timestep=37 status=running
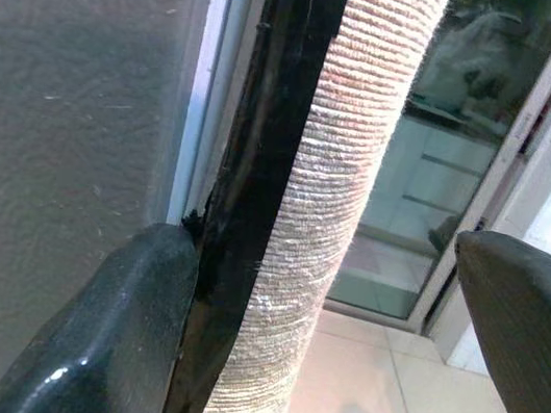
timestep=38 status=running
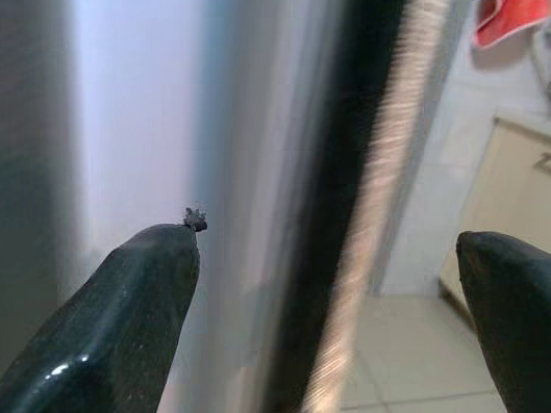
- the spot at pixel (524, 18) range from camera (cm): 91.8
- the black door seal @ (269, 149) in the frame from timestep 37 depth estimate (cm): 8.4
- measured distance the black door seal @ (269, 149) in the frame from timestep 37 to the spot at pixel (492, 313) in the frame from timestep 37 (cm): 5.5
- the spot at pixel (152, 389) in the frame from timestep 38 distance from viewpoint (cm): 7.7
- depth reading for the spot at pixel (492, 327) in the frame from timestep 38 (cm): 8.3
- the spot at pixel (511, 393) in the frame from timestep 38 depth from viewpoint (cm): 7.6
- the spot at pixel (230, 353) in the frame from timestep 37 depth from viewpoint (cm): 11.0
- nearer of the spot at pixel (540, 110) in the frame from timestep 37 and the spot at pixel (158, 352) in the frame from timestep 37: spot at pixel (158, 352) in the frame from timestep 37
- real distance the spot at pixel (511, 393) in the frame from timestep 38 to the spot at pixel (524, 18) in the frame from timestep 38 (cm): 108.3
